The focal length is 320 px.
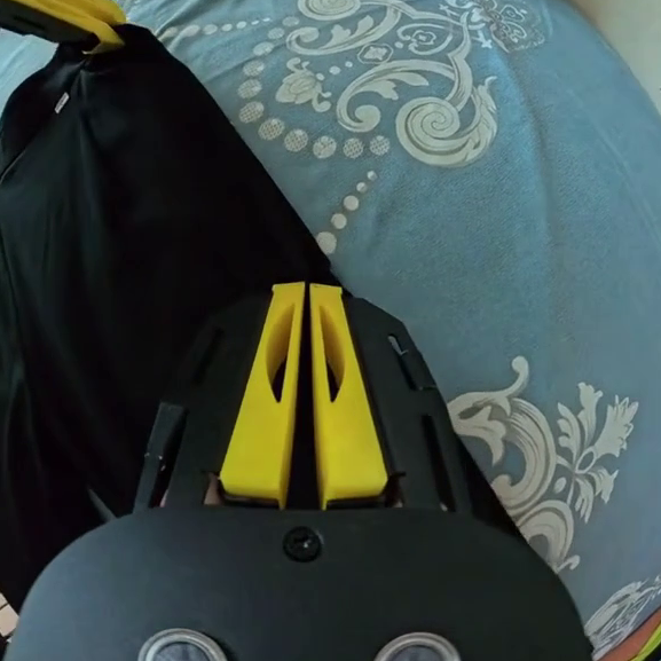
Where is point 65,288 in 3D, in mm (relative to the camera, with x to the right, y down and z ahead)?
(-219, -30, 210)

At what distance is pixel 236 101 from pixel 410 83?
148mm

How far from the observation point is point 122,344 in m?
0.211

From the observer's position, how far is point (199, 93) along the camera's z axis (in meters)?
0.213

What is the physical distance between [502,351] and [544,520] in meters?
0.165

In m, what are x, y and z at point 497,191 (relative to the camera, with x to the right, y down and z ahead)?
(0.132, -0.104, 0.216)

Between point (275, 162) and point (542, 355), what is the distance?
0.820 ft

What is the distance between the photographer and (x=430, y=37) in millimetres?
215

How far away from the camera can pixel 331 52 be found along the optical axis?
0.704 feet

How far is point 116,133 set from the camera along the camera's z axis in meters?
0.207

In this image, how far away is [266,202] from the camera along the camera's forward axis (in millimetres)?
216

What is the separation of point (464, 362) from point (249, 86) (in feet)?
0.908

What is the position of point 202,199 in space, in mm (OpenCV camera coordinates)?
(-94, -95, 212)

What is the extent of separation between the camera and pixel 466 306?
218 mm

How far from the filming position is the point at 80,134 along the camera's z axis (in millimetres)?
208

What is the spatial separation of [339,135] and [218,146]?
9.5 centimetres

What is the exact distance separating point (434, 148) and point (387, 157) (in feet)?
0.130

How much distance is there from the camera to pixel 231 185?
0.215 metres
